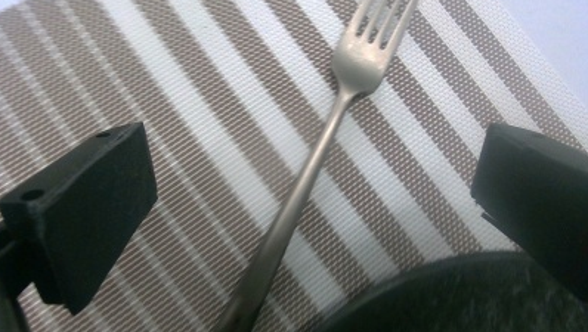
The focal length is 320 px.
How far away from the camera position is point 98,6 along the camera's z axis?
123 millimetres

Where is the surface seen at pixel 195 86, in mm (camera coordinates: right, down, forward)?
(-38, -31, 124)

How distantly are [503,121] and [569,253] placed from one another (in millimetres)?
89

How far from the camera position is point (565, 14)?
0.154m

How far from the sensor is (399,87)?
0.444ft

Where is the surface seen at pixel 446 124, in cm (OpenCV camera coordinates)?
(6.5, -1.8, 13.6)

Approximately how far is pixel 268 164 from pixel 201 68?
0.046m

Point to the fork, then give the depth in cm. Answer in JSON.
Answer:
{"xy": [312, 170], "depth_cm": 12.3}

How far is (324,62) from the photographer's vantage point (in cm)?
13.2

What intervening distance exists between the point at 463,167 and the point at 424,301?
0.060m

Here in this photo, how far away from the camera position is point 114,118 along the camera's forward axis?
0.386 ft

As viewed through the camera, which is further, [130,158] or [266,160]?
[266,160]

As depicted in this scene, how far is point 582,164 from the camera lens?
0.064m

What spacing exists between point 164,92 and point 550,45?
0.175m

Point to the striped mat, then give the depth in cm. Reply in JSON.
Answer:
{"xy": [163, 98], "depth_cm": 12.1}

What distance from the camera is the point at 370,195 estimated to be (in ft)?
0.415

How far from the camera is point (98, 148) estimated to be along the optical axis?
0.069m

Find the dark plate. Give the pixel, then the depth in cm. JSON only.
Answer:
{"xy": [454, 303], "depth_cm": 10.6}

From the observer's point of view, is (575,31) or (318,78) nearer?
(318,78)

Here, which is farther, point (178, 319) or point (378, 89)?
point (378, 89)
